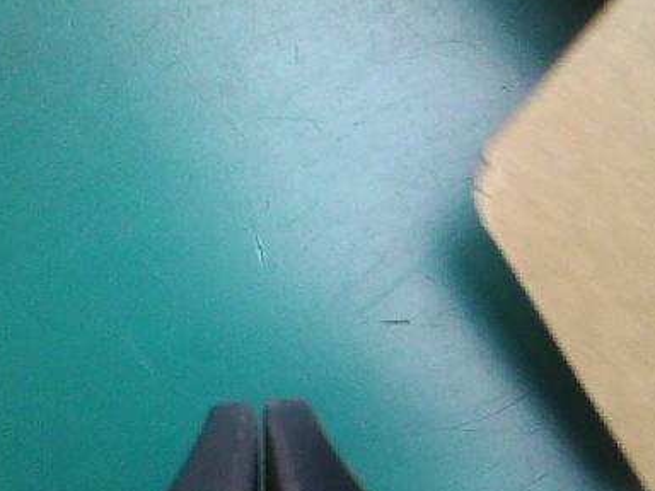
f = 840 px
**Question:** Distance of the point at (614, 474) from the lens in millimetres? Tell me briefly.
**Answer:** Somewhere near 278 mm.

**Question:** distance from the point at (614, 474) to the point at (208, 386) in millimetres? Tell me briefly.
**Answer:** They're about 132 mm apart.

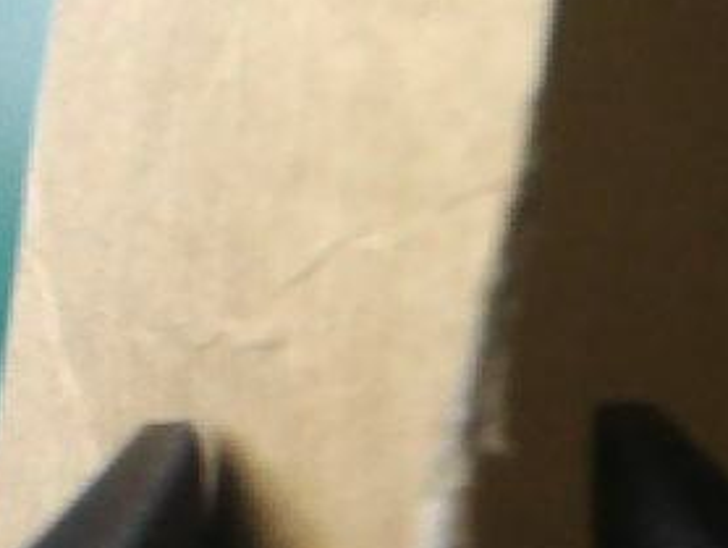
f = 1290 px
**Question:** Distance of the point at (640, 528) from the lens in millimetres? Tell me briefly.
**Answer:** Somewhere near 101 mm.

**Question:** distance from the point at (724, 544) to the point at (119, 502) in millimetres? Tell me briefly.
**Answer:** They're about 44 mm apart.

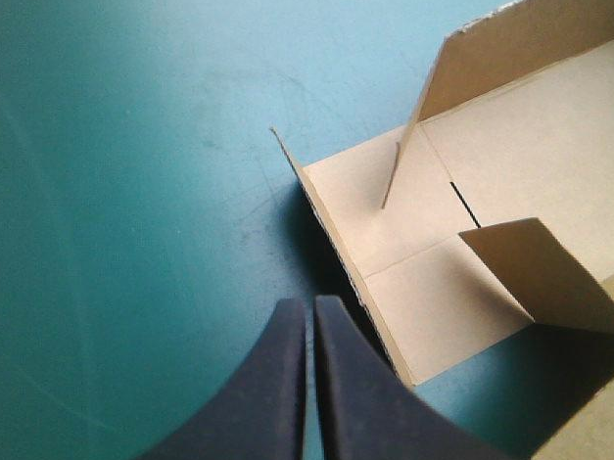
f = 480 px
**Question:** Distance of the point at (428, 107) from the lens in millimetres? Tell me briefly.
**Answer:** Somewhere near 392 mm.

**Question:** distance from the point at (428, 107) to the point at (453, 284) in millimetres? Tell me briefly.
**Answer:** They're about 144 mm apart.

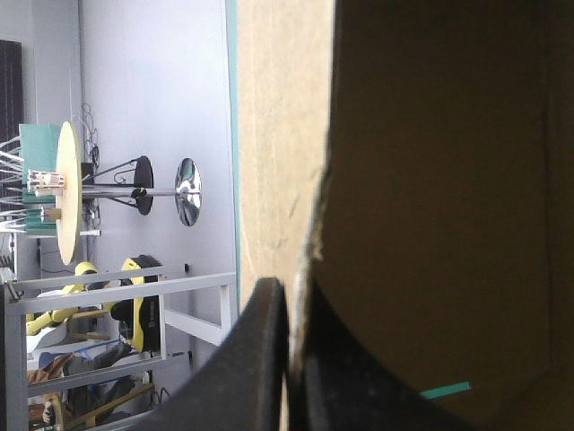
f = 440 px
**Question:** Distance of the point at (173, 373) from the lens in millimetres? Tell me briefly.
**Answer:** Somewhere near 4369 mm.

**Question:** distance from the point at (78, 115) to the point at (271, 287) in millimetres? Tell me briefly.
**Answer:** They're about 6568 mm apart.

